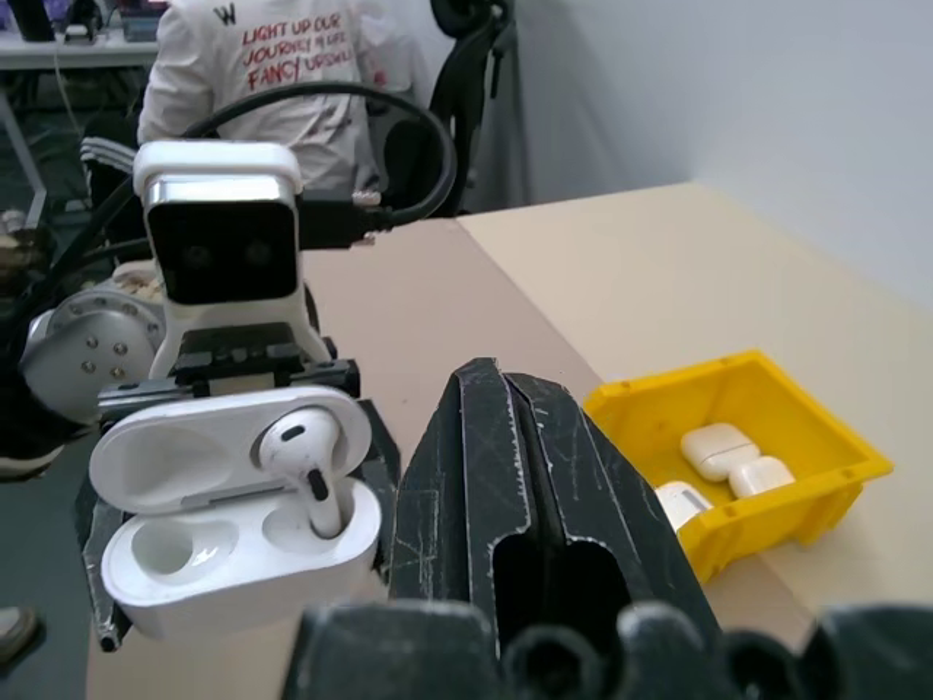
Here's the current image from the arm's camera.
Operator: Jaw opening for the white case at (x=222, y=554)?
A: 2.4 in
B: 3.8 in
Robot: A
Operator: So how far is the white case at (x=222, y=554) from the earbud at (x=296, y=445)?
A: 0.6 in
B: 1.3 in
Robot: B
